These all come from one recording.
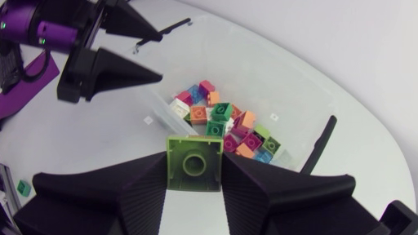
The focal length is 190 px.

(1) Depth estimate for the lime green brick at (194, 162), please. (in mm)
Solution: about 102 millimetres
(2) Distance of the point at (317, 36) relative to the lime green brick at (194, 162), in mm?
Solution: about 550 millimetres
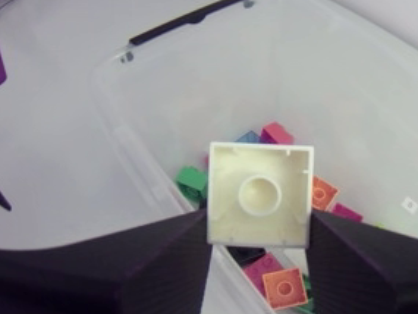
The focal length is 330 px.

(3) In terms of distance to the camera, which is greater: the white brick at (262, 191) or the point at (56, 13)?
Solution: the point at (56, 13)
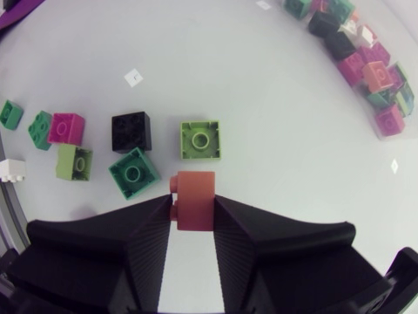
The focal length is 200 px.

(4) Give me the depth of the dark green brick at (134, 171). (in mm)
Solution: about 160 millimetres
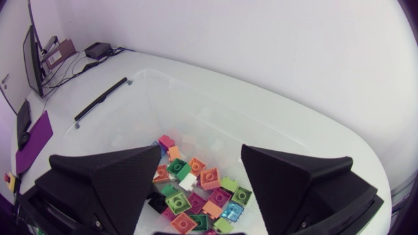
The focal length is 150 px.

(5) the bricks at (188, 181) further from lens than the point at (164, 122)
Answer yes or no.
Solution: no
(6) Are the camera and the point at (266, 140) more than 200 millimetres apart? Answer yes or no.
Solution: no
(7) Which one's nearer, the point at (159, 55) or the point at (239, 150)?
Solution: the point at (239, 150)
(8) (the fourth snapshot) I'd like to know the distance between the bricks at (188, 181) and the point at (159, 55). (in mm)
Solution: about 567 millimetres
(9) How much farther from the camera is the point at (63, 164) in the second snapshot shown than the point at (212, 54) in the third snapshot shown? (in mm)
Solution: 210 millimetres
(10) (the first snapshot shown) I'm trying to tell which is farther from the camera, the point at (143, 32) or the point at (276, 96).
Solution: the point at (276, 96)
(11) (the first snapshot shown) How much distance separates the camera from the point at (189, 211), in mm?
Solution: about 299 millimetres
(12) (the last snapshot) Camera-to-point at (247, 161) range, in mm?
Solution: about 95 millimetres
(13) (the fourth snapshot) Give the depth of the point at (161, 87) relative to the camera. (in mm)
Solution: about 223 millimetres
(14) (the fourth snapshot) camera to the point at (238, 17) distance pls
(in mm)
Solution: about 360 millimetres
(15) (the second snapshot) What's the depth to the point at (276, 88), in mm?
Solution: about 328 millimetres
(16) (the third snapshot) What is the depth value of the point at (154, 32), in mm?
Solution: about 192 millimetres
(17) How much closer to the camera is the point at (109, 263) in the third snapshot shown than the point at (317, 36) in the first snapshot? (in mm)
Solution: 413 millimetres
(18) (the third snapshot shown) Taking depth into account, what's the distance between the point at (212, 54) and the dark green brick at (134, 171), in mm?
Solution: about 141 millimetres
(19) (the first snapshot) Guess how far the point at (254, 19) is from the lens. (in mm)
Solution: about 555 millimetres
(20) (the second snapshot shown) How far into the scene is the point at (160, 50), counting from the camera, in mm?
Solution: about 240 millimetres
